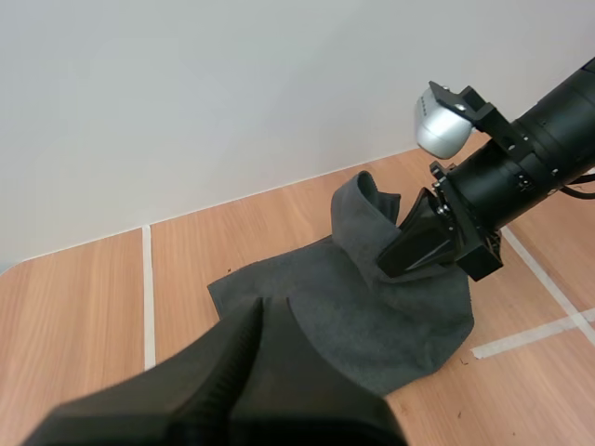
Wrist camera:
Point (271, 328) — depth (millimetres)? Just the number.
97
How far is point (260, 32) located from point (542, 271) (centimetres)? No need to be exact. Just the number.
40
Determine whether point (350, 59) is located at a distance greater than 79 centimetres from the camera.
No.
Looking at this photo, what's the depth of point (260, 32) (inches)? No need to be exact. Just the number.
14
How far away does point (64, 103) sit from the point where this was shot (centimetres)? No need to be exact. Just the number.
36
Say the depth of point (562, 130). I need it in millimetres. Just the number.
227
